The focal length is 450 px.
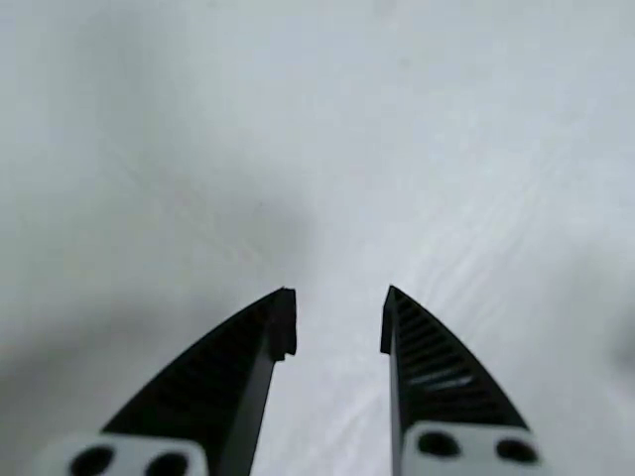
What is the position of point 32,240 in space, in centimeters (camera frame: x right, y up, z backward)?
(-11.1, -0.1, -17.4)

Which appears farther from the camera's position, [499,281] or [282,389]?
[499,281]

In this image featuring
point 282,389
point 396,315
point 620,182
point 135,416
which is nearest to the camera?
point 135,416

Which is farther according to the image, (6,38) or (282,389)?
(6,38)

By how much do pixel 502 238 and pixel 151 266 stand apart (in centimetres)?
14.9

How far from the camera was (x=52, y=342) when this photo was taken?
163 millimetres

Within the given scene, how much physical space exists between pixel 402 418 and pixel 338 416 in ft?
0.291

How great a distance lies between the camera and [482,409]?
86 millimetres

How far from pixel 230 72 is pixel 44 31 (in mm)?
87

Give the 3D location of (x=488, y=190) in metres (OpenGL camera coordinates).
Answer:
(0.078, 0.021, -0.206)

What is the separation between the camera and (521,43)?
0.238 metres

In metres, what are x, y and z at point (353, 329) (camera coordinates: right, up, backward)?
(0.014, -0.037, -0.177)

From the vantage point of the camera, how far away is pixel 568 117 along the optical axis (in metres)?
0.226

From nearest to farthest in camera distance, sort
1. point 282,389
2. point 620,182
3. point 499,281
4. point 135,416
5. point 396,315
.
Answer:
point 135,416 < point 396,315 < point 282,389 < point 499,281 < point 620,182

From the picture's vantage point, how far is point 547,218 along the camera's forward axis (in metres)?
0.205

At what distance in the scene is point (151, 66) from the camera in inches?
8.09

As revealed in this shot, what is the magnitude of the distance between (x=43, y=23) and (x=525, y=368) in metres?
0.261

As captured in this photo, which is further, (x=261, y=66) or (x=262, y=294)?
(x=261, y=66)

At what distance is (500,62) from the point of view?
23.2cm

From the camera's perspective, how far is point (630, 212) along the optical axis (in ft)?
0.694

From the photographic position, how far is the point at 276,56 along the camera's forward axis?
0.216 m

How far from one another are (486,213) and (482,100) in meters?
0.061

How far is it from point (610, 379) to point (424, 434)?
0.148m
